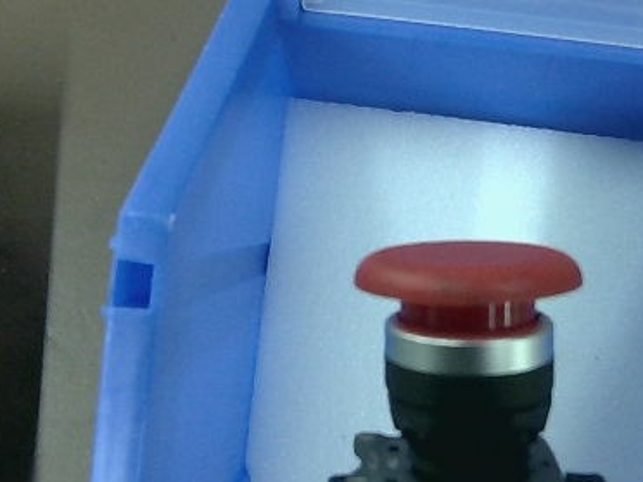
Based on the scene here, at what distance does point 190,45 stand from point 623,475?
0.229 meters

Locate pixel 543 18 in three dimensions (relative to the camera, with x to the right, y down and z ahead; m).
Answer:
(0.069, -0.069, 0.244)

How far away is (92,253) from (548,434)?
7.46 inches

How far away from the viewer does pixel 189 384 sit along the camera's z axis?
0.711 ft

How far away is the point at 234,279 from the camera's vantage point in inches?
9.64

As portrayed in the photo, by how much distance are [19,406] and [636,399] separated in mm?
240

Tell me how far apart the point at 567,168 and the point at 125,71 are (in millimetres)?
176

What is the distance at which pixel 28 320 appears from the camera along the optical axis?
1.101 ft

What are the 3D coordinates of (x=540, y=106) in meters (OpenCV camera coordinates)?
(0.074, -0.046, 0.266)

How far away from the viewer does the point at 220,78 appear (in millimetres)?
218

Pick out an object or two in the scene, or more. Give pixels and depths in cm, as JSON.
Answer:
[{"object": "red button", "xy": [469, 327], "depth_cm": 14.2}]

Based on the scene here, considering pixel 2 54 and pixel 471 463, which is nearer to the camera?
pixel 471 463

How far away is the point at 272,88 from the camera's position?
0.258 meters

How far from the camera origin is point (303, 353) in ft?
0.942

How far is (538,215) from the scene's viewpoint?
0.278 m

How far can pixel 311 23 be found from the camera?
249mm

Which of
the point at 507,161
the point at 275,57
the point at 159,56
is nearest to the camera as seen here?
the point at 275,57

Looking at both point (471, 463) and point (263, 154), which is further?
point (263, 154)
